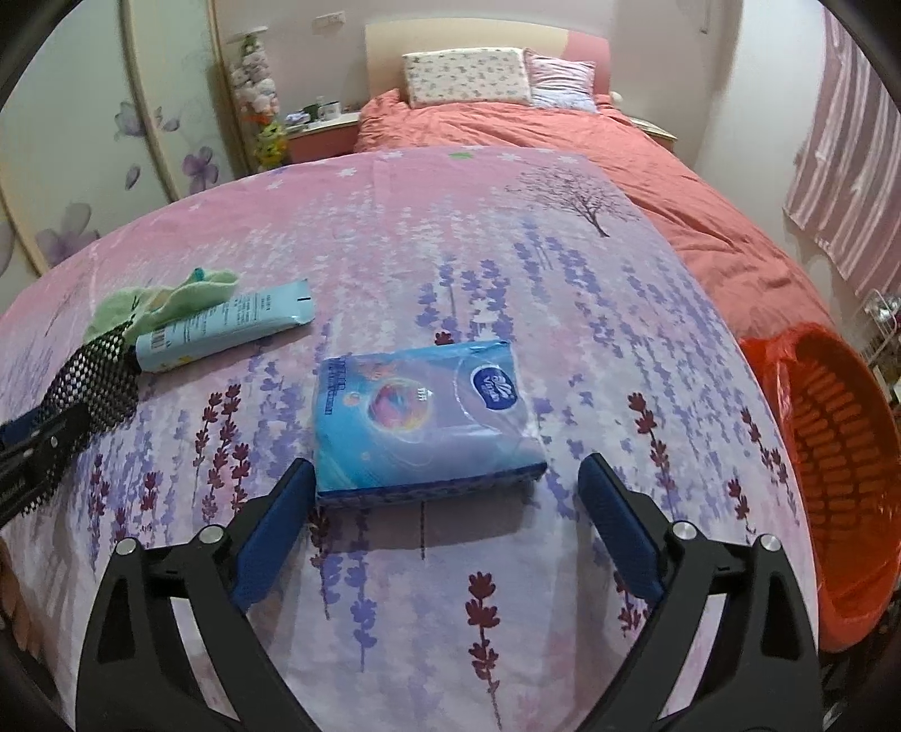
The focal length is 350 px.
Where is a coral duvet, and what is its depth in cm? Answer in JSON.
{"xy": [563, 135], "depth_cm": 117.1}
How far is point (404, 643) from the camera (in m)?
0.082
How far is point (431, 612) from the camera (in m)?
0.089
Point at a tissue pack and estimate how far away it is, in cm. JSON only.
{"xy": [423, 417], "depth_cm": 10.8}
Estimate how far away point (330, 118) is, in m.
1.497
